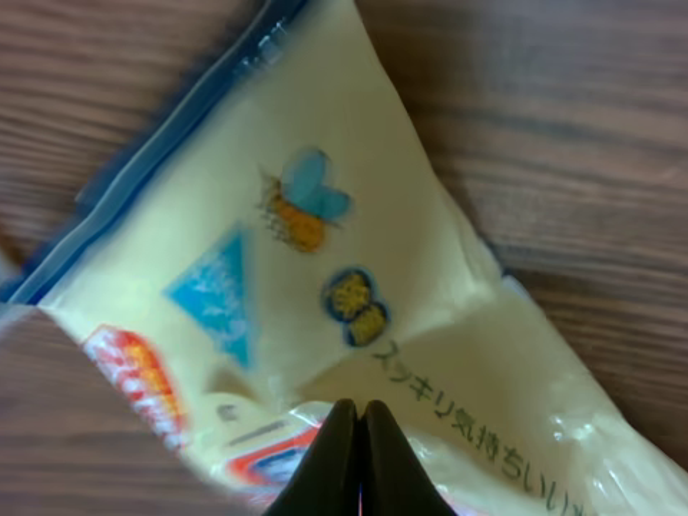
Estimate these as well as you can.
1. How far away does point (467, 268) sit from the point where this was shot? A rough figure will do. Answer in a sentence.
Measured from the camera, point (467, 268) is 5 inches away.
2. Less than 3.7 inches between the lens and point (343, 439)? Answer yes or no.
Yes
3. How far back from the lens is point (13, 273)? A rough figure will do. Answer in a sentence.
The depth of point (13, 273) is 6 inches.
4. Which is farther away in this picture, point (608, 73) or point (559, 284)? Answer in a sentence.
From the camera's viewpoint, the farther of point (608, 73) and point (559, 284) is point (559, 284).
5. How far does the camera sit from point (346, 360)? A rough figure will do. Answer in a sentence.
The distance between the camera and point (346, 360) comes out to 6 inches.
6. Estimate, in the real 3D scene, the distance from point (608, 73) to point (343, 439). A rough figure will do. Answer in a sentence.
The straight-line distance between point (608, 73) and point (343, 439) is 4 inches.
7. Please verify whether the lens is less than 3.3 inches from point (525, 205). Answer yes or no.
No
